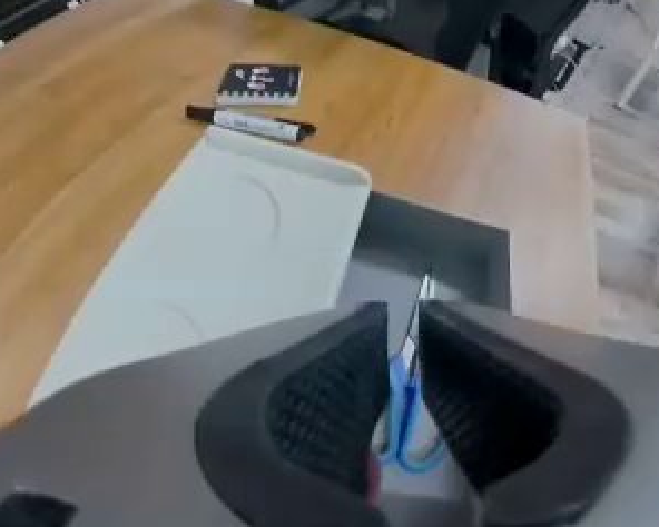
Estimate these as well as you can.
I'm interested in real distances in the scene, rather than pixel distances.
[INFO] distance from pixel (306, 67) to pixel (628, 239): 60.4 inches
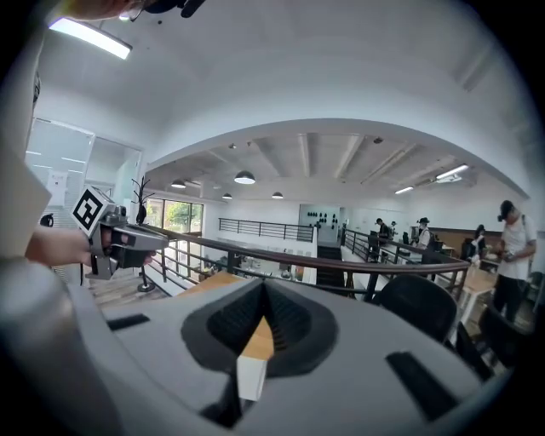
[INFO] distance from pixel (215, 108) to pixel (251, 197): 226.8 inches
